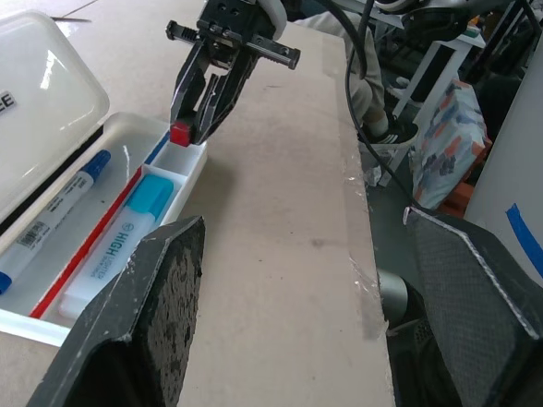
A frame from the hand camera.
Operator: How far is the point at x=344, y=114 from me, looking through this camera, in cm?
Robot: 43.9 centimeters
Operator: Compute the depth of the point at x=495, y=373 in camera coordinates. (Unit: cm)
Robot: 6.3 centimeters
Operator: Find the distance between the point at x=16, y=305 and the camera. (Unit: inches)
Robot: 7.3 inches
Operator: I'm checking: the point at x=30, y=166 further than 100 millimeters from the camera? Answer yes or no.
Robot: Yes
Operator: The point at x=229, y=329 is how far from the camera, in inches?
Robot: 8.2 inches
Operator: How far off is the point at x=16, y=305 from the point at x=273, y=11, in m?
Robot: 0.247 meters
